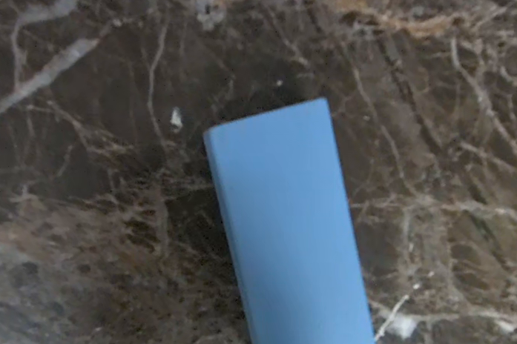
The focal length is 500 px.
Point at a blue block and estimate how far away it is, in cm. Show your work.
Pixel: (273, 153)
Edges: (231, 256), (353, 230)
Size in the image = sqrt((353 - 231)^2 + (256 - 230)^2) = 125 px
Actual size ≈ 3.0 cm
Depth = focal length * actual size / size in the image = 500 * 3.0 / 125 = 12.0 cm
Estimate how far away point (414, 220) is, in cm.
13.8
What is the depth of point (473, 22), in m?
0.13
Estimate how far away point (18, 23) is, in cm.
11.8
